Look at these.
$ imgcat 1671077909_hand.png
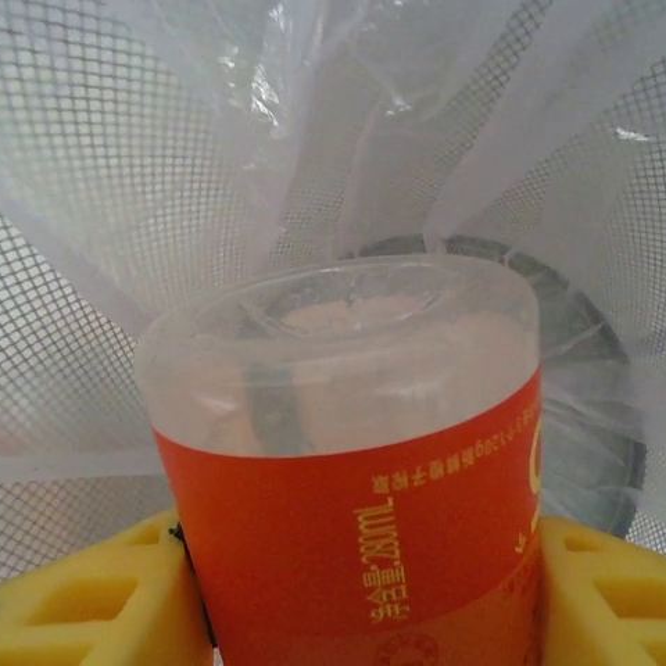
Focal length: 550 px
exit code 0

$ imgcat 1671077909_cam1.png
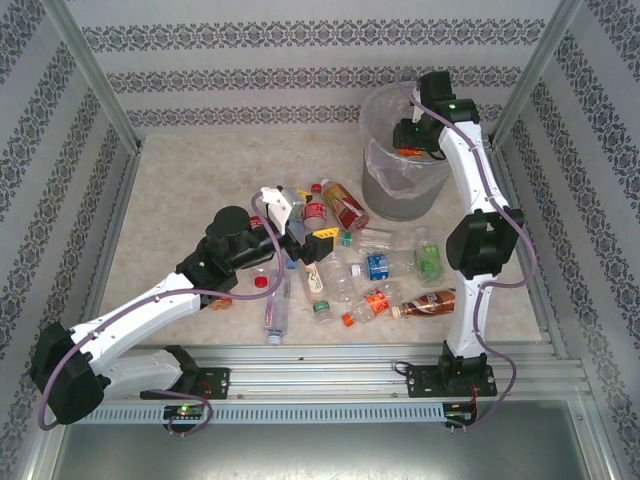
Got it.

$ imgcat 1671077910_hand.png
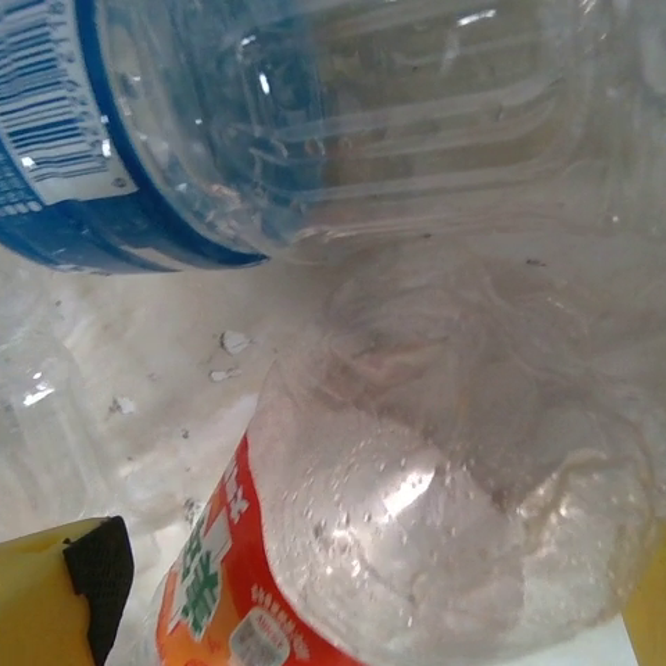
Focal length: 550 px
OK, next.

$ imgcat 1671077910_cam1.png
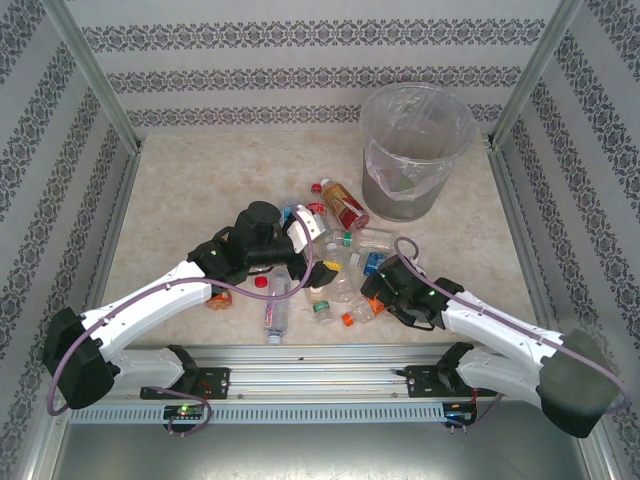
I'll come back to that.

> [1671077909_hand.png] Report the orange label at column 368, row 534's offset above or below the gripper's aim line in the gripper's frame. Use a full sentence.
In the wrist view, the vertical jog that puts the tool tip in line with the orange label at column 368, row 534 is 0.026 meters up.
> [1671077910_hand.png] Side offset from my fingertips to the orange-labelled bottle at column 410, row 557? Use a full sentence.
To line the gripper up with the orange-labelled bottle at column 410, row 557, it needs to move 0.005 meters to the right.
